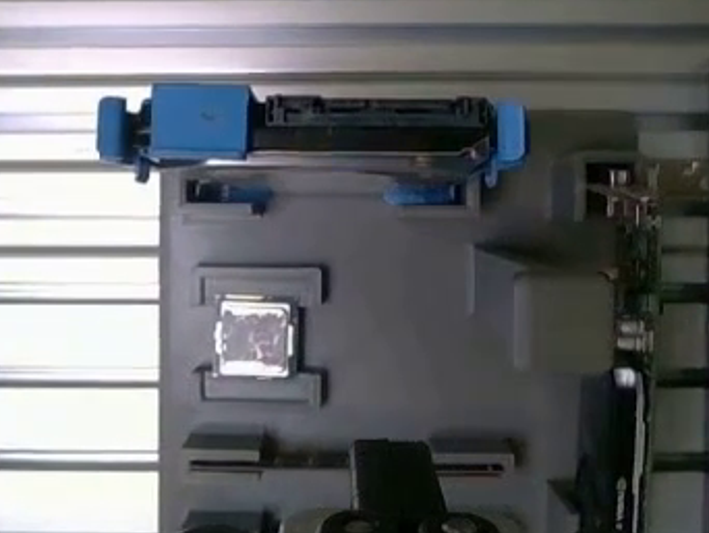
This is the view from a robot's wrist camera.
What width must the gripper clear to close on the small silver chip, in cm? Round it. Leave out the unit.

3

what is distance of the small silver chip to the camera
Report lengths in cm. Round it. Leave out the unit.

36

